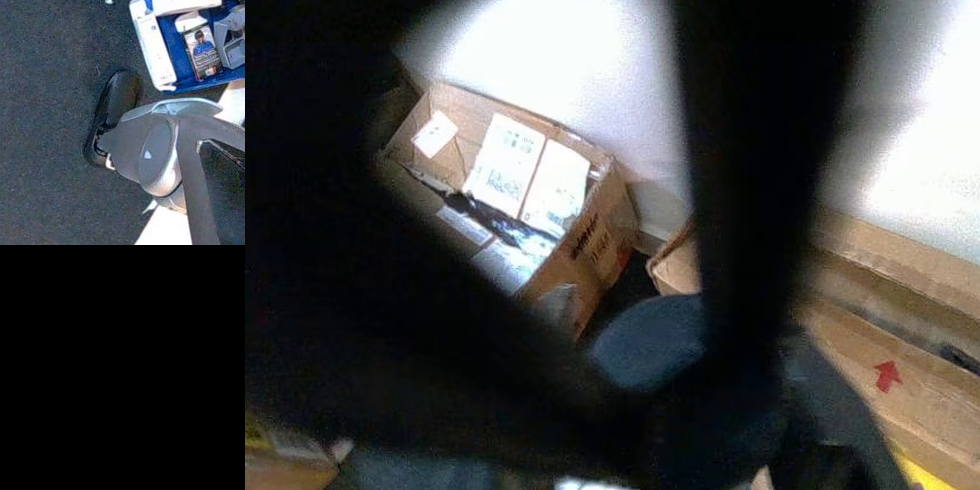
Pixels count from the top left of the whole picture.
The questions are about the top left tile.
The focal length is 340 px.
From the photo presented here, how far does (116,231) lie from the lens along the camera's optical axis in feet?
2.412

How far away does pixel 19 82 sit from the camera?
2.052 ft

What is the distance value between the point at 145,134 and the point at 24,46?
36.2 cm

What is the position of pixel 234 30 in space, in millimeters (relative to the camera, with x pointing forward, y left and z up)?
(652, -203, 169)

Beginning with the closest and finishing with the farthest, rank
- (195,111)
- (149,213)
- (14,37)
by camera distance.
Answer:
1. (195,111)
2. (14,37)
3. (149,213)

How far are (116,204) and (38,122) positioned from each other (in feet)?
0.773

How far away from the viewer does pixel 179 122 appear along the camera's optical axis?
29.2 cm

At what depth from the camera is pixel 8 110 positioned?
2.081ft

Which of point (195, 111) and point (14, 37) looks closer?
point (195, 111)

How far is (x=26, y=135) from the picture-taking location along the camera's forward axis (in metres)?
0.651

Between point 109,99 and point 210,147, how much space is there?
0.546m

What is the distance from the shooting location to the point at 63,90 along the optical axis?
644 mm

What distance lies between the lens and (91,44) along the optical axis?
63.4 centimetres

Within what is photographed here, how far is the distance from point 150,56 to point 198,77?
0.337ft

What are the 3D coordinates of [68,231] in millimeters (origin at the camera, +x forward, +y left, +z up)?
(715, 113, -229)

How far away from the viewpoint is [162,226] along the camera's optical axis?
75.2 centimetres

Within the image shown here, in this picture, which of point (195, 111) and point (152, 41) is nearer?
point (195, 111)
